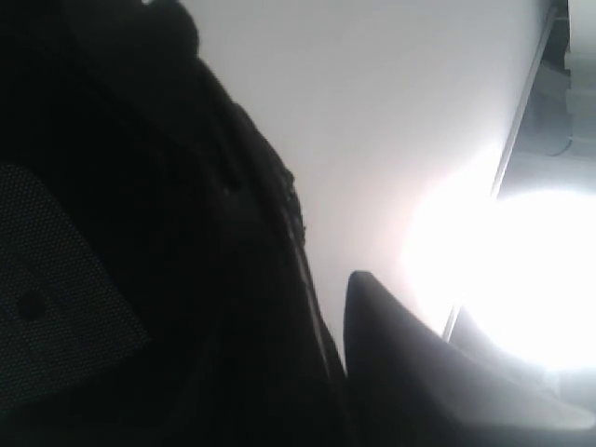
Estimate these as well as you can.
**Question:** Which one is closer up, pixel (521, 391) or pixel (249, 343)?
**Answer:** pixel (521, 391)

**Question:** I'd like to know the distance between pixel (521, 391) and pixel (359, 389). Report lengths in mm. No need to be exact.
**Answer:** 42

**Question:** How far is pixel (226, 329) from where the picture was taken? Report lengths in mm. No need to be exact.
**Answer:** 92

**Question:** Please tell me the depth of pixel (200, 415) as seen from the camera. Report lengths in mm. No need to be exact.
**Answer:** 66

